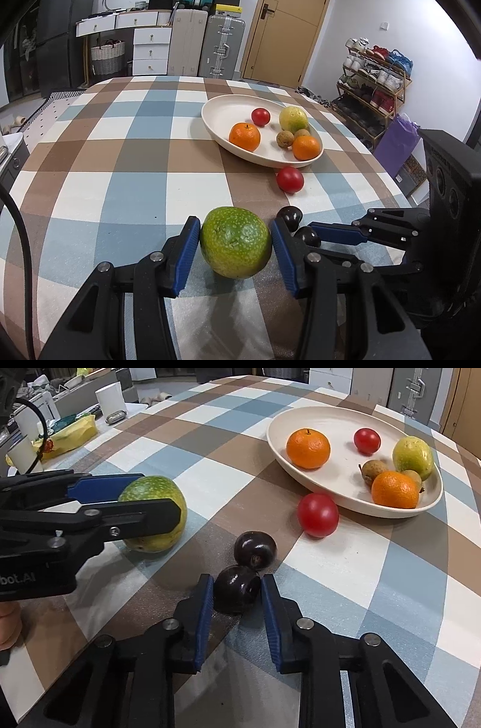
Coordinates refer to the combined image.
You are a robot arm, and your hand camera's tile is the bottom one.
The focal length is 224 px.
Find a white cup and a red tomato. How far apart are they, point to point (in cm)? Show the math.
White cup: at (111, 400), depth ≈ 59.2 cm
Red tomato: at (317, 514), depth ≈ 13.5 cm
Offset in the image plane ≈ 64.8 cm
Depth offset = 59.2 − 13.5 = 45.7 cm
Total distance = √(offset in the image plane² + depth offset²) = √(64.8² + 45.7²) = 79.3 cm
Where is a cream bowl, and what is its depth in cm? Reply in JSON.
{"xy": [299, 419], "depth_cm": 24.7}
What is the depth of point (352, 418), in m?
0.249
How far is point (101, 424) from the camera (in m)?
0.621
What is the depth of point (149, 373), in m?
2.620
